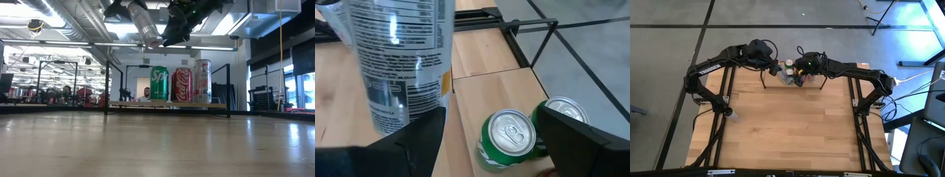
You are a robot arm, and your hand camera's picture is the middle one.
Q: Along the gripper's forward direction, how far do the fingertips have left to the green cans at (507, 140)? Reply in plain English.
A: The approach depth from the fingertips to the green cans at (507, 140) is about 53 mm.
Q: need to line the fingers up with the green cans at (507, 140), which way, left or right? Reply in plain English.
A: Relative to the end effector, the green cans at (507, 140) falls on the right.
